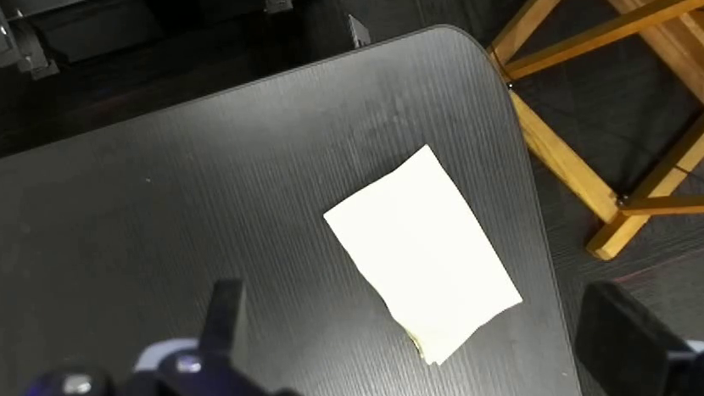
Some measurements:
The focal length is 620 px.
<question>Of point <92, 154> and point <421, 374>, which has the smaller depth?
A) point <421, 374>
B) point <92, 154></question>
<answer>B</answer>
<question>How far away does point <19, 6> sit from the point where this was shot?
A) 38 in
B) 18 in
C) 179 in
D) 82 in</question>
<answer>B</answer>
<question>How much is the distance from point <421, 374> to point <402, 236>?
A) 1 in
B) 5 in
C) 11 in
D) 2 in</question>
<answer>B</answer>
<question>Estimate how far from the lens point <336, 47> is.
A) 32 in
B) 57 in
C) 104 in</question>
<answer>B</answer>
<question>Report the depth value at point <106, 281>.
A) 10 in
B) 35 in
C) 6 in
D) 19 in</question>
<answer>D</answer>
